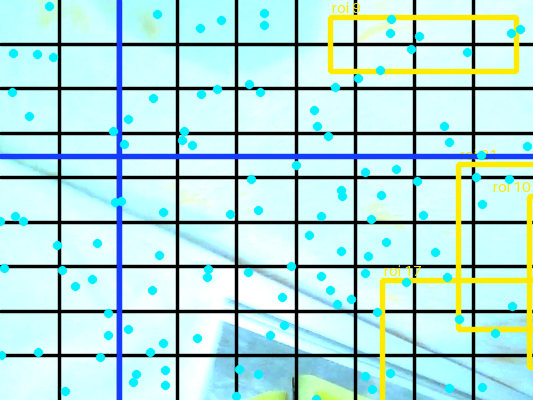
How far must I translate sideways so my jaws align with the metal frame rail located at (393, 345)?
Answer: Right by 7.6 centimeters.
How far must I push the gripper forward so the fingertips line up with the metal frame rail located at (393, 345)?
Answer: 16.9 centimeters.
